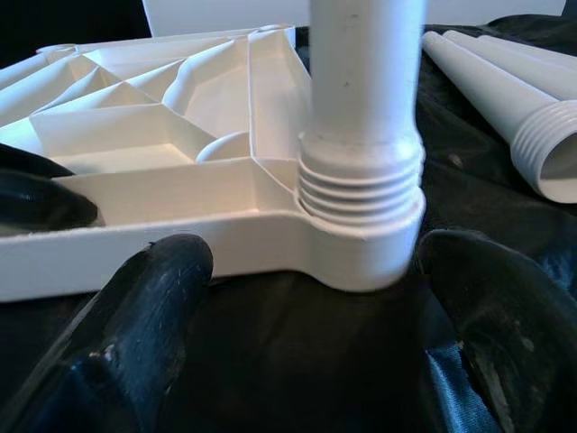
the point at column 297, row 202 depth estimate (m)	0.131
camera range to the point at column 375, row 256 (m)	0.121
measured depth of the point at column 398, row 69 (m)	0.096
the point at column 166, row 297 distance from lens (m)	0.069
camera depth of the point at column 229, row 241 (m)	0.130
